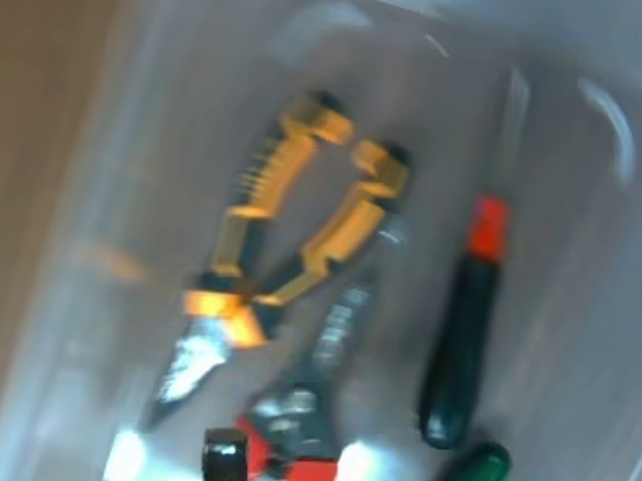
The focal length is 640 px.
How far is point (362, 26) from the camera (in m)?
0.260
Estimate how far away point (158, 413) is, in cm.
30.2
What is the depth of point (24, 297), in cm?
31.2
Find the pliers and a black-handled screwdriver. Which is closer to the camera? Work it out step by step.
Pliers: at (285, 423), depth: about 28.8 cm
Black-handled screwdriver: at (452, 381), depth: about 25.5 cm
Comparison: 25.5 < 28.8
Closer to the camera: black-handled screwdriver
